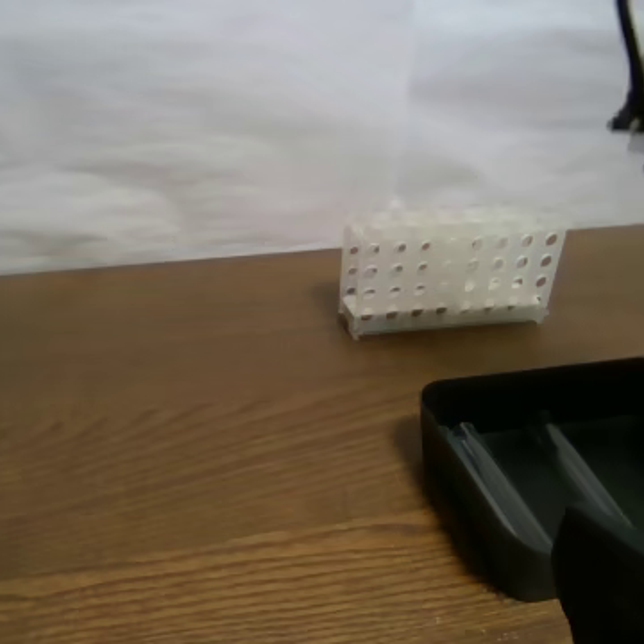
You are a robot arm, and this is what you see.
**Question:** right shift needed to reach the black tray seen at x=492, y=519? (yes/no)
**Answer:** Yes

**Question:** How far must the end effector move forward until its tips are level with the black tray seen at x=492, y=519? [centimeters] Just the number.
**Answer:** 13.9

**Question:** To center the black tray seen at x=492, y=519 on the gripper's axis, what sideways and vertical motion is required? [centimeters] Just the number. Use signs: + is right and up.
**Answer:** [10.4, -13.3]

